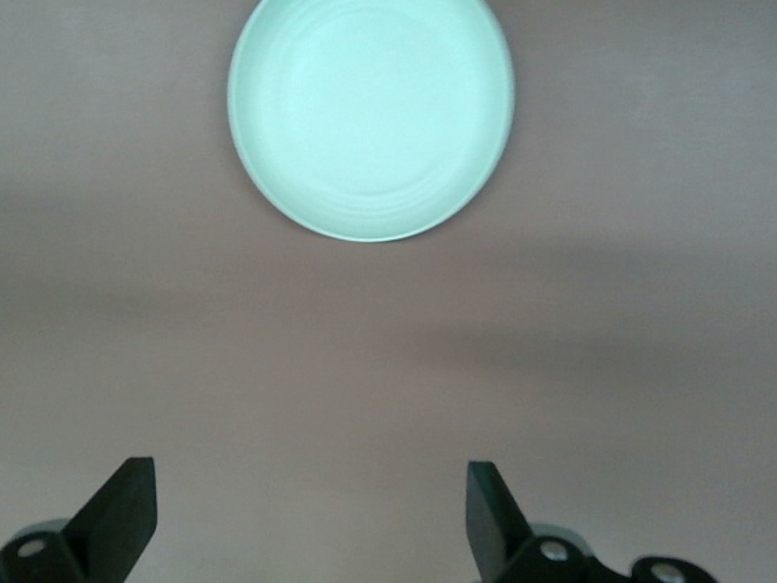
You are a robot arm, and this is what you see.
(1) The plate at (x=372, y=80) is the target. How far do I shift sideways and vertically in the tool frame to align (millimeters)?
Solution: The gripper should go 32 millimeters right and 192 millimeters up.
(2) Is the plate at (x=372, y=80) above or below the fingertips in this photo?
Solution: In the photo, the plate at (x=372, y=80) is above the fingertips.
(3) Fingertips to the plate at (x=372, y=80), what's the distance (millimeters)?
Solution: Estimated at 355 millimeters.
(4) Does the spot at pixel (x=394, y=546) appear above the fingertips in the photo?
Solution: No.
